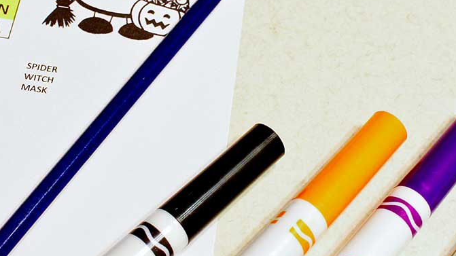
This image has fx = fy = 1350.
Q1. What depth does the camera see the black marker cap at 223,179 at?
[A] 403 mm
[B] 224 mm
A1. [A]

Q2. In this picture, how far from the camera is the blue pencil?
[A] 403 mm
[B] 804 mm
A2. [A]

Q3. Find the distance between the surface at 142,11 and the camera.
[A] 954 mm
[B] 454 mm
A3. [B]

